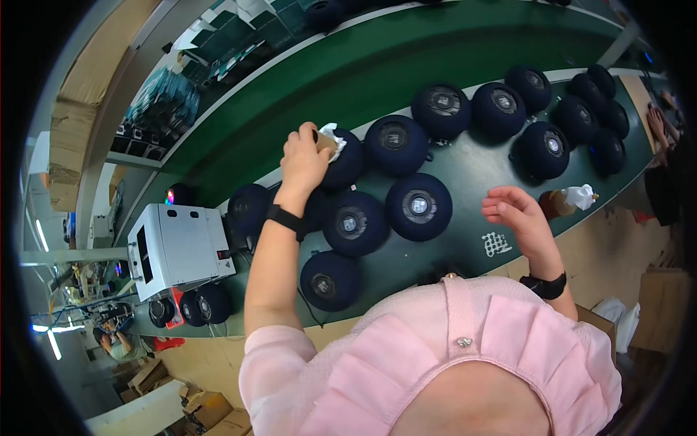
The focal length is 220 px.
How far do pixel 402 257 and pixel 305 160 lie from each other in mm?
302

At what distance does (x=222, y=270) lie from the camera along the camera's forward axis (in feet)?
1.792

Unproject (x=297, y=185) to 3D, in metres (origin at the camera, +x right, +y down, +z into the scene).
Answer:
(-0.088, -0.051, 0.315)

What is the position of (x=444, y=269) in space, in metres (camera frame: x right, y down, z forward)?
(0.161, 0.092, 0.392)

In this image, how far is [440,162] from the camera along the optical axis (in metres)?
0.474

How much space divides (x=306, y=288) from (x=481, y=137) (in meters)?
0.531

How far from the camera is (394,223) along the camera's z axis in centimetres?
42.2

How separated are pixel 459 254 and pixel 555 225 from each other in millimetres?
253

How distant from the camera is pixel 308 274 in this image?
1.490ft

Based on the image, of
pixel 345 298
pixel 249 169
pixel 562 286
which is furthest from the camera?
pixel 249 169

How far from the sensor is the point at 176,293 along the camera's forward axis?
24.17 inches

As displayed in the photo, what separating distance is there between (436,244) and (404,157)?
205mm

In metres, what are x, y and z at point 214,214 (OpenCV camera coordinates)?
(-0.445, -0.017, 0.584)

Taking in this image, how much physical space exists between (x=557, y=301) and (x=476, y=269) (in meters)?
0.233

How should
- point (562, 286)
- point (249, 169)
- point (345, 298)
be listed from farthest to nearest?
point (249, 169) > point (345, 298) > point (562, 286)

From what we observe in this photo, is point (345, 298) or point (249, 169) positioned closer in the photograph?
point (345, 298)

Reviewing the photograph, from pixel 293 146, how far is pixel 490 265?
479 millimetres

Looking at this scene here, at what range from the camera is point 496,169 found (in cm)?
44.4

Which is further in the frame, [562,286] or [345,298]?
[345,298]

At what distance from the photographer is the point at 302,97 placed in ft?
1.880

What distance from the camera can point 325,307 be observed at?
0.449 meters

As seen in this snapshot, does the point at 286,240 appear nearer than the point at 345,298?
Yes

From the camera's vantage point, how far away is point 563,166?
0.343 metres
